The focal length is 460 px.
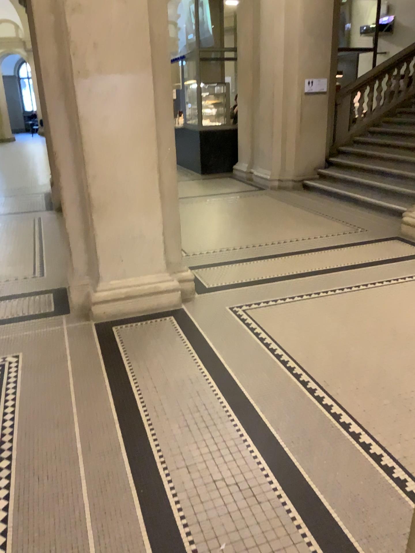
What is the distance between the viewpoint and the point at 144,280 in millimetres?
3639

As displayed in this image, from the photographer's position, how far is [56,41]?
3.06 meters

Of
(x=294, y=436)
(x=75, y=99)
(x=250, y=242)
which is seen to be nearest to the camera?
(x=294, y=436)

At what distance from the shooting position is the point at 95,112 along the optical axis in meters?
3.17

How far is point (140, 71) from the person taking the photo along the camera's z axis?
10.3 ft

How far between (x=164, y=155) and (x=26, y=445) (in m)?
2.14

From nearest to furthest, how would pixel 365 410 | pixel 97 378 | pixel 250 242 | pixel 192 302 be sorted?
pixel 365 410 < pixel 97 378 < pixel 192 302 < pixel 250 242

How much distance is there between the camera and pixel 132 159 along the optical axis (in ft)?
10.9

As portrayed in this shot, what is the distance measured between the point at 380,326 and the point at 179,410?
64.1 inches

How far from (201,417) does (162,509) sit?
60 cm

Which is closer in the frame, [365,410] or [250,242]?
[365,410]

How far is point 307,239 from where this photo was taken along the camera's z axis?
16.3ft

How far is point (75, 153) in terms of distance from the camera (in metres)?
3.31

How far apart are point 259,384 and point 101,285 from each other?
1.54 metres

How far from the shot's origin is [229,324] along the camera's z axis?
339 centimetres

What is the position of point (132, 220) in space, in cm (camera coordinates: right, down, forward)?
(-56, -38, 347)

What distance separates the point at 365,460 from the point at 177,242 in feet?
7.56

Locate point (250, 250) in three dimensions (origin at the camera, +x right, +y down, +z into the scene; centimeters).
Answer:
(45, -20, 475)

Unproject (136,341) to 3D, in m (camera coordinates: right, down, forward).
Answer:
(-0.49, 0.49, 3.20)

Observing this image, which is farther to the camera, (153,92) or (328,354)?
(153,92)

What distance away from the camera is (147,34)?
10.1 feet

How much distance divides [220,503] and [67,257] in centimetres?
354

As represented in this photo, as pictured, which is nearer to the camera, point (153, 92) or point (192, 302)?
point (153, 92)
